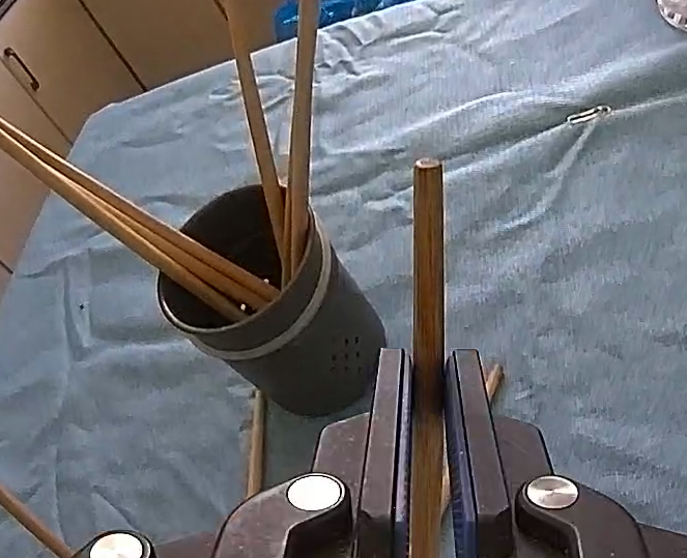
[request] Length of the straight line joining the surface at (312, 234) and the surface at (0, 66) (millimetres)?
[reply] 1321 mm
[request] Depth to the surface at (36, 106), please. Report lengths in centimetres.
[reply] 135.6 cm
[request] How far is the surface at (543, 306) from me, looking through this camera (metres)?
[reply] 0.318 m
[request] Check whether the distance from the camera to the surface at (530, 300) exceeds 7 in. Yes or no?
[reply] yes
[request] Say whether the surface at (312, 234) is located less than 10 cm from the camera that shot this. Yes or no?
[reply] no
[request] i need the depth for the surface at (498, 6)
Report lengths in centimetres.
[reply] 48.2 cm
